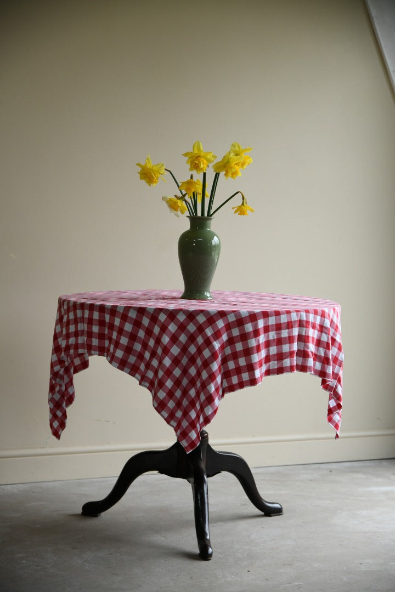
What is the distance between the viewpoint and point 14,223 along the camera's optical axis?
10.00 ft

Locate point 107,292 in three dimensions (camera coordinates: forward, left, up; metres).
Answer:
(2.69, 0.36, 0.01)

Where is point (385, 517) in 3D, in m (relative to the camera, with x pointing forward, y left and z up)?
(2.68, -0.75, -0.88)

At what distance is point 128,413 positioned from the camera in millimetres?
3203

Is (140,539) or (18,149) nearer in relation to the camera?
(140,539)

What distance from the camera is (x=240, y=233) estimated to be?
3326mm

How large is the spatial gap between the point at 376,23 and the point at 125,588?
9.45 feet

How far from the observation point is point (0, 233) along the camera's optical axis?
303 cm

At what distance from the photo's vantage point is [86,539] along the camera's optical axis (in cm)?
239

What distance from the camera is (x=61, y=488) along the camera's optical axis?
9.79 feet

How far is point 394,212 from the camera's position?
3545mm

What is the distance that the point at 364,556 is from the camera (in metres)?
2.28

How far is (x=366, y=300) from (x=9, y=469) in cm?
196

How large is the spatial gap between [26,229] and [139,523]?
4.55 feet

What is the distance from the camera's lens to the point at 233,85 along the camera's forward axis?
329 cm

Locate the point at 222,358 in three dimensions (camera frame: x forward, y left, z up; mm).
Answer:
(1968, -73, -184)

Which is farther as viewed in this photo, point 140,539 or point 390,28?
point 390,28

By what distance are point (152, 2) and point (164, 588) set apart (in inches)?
99.7

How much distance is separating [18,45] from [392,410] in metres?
2.59

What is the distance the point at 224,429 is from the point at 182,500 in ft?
1.84
